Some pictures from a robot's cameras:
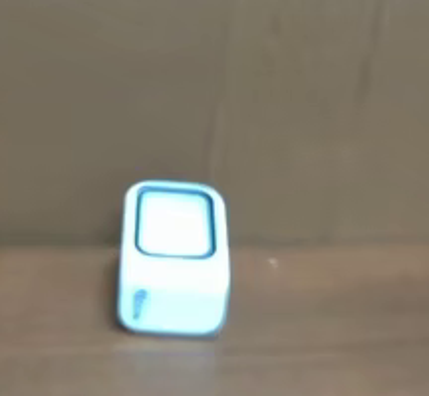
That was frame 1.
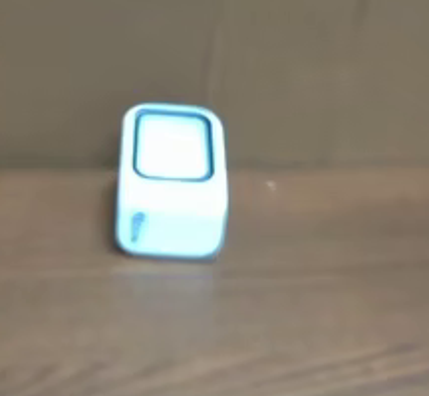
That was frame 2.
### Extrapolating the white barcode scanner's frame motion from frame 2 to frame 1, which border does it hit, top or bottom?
Bottom

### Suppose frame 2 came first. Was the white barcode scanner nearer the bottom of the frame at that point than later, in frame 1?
No

